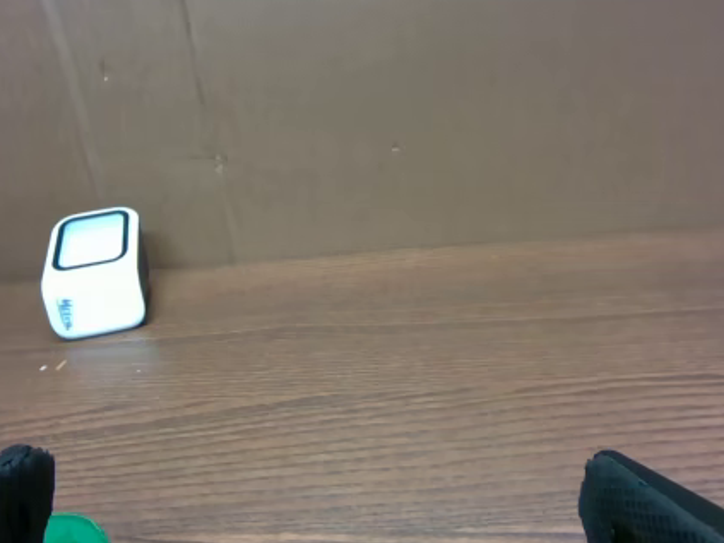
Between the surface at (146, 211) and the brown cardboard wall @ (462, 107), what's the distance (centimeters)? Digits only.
36.6
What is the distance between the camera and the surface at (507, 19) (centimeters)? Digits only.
53.0
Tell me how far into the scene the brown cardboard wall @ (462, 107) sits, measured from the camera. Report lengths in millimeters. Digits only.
566
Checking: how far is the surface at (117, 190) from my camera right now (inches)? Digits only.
24.0
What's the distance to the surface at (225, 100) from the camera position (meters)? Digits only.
0.565
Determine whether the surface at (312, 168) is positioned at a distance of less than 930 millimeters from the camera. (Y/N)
Y
